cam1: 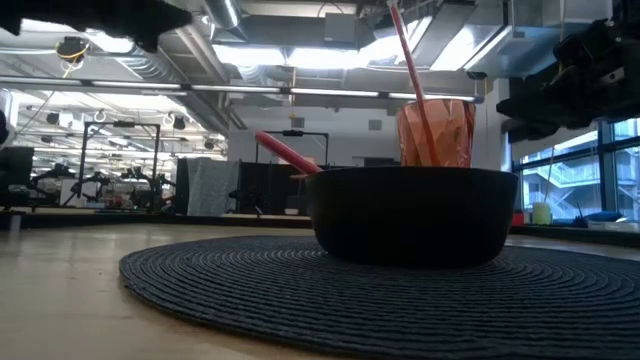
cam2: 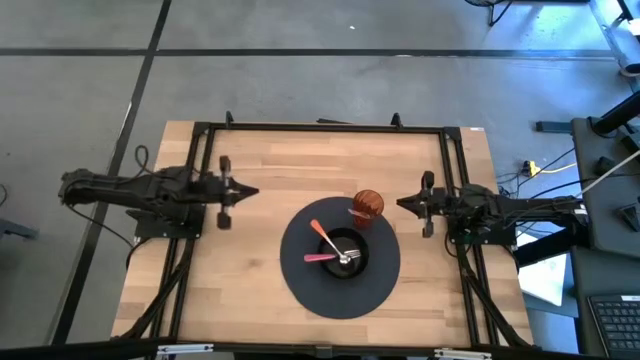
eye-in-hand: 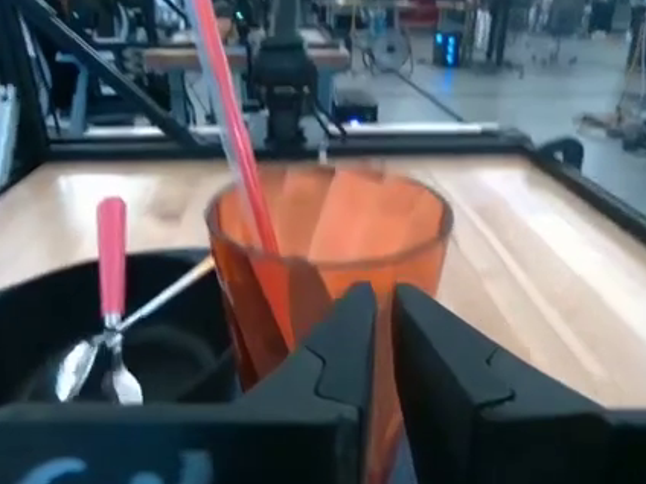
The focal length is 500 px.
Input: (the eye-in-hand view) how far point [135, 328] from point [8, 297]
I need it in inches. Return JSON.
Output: {"estimate_in": 3.3}
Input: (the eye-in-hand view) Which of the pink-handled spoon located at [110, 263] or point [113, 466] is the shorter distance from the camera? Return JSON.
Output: {"estimate": "point [113, 466]"}
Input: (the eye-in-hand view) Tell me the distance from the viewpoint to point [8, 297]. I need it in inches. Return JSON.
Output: {"estimate_in": 12.6}
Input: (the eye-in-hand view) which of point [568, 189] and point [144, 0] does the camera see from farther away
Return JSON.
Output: {"estimate": "point [144, 0]"}
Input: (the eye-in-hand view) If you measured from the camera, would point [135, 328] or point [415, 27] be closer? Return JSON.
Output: {"estimate": "point [135, 328]"}
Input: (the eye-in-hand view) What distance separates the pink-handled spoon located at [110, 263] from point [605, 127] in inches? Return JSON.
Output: {"estimate_in": 167.4}
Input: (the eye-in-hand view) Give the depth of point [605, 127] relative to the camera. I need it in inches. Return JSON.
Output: {"estimate_in": 147.8}
